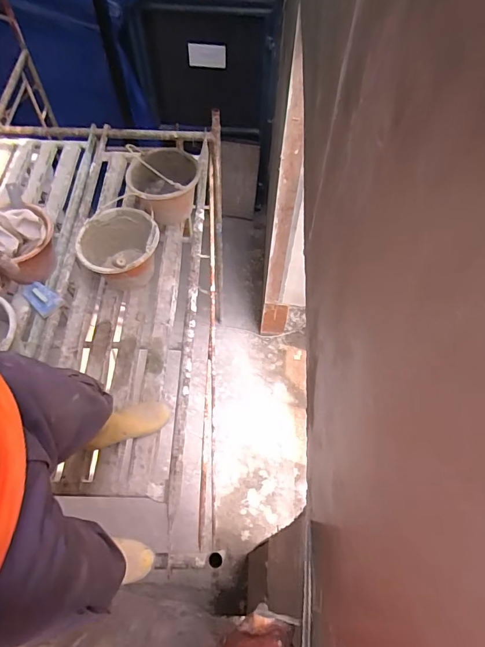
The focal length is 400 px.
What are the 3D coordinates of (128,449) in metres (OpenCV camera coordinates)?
(-0.347, 0.382, 1.222)

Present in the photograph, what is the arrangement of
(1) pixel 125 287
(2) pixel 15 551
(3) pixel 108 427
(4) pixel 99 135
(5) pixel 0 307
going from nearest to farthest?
1. (2) pixel 15 551
2. (3) pixel 108 427
3. (5) pixel 0 307
4. (1) pixel 125 287
5. (4) pixel 99 135

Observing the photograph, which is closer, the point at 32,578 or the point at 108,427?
the point at 32,578

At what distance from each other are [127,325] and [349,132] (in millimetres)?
1131

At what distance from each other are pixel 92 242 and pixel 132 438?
801 millimetres

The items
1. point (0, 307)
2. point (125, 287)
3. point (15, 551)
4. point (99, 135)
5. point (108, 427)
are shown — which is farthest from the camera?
point (99, 135)

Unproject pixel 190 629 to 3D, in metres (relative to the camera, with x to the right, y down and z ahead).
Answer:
(-0.175, 1.020, 1.344)

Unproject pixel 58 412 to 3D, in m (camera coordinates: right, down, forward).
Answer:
(-0.310, 0.149, 0.678)

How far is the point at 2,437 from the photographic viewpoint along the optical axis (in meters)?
0.482

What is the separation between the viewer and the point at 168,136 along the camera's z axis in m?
2.022

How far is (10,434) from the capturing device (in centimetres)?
49.2

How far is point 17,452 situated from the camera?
490 mm

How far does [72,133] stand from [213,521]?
8.114ft

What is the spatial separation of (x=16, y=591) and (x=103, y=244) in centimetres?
132.3

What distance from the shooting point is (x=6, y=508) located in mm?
457

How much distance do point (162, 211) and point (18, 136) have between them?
112.5 centimetres

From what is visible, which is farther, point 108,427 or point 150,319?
point 150,319

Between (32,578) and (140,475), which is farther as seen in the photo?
(140,475)

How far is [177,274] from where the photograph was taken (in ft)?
5.136

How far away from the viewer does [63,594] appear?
55.1 cm

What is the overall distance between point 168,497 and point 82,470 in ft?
0.873

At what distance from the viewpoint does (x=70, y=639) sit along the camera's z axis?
3.310 feet

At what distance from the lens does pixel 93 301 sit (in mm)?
1500
